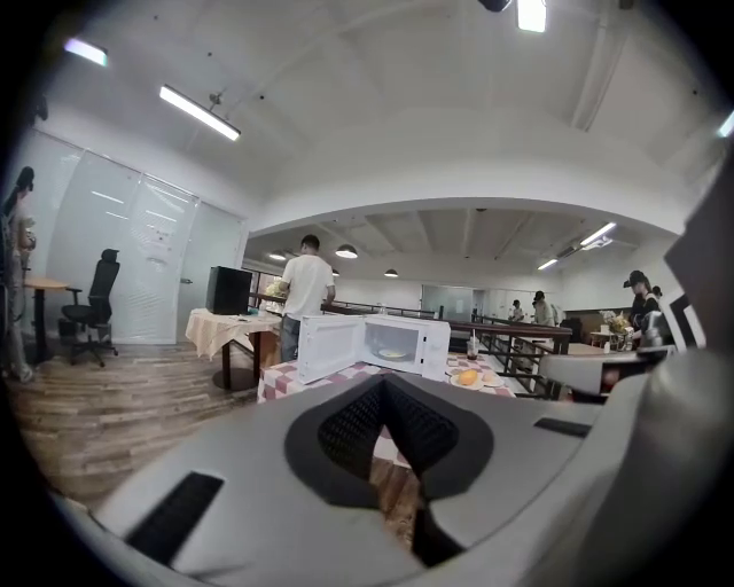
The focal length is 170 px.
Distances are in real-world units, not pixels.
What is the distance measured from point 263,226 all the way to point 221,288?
180.6cm

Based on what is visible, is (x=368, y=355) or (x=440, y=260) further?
(x=440, y=260)

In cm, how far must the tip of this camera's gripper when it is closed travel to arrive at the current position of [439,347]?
65.7

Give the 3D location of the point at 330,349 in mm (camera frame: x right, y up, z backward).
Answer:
(-180, -239, -687)

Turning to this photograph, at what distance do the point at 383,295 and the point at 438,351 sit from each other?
14.571 ft

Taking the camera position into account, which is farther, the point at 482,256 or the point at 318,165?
the point at 482,256

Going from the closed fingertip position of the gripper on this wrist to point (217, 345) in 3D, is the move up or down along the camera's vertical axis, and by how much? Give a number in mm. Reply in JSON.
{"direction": "down", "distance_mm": 370}

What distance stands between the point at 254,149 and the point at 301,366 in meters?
3.58

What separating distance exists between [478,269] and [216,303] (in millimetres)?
5620

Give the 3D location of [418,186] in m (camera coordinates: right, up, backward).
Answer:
(0.446, 1.081, -1.589)

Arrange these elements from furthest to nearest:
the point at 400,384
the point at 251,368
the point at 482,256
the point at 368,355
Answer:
the point at 482,256
the point at 251,368
the point at 368,355
the point at 400,384

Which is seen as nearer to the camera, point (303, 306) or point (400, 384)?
point (400, 384)

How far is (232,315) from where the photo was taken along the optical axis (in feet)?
4.54

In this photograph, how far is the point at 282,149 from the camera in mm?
2209

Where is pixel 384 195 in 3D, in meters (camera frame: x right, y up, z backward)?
(0.112, 1.042, -1.731)

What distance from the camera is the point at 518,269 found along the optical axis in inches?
161.24

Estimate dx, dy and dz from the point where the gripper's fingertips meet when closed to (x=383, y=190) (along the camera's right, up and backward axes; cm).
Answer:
(9.3, 116.2, -163.5)

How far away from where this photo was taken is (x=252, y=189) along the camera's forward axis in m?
2.57

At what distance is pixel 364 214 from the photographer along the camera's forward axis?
2007mm

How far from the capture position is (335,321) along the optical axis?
700mm

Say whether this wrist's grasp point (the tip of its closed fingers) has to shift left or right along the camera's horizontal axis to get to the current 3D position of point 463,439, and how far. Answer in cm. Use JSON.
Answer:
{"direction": "right", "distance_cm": 2.2}

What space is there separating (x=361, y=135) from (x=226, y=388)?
351.6 cm

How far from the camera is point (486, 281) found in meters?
4.46

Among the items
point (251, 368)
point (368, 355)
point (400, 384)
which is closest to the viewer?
point (400, 384)

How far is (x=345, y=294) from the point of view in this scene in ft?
17.33

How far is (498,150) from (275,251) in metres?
4.80

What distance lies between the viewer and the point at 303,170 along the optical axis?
2367mm
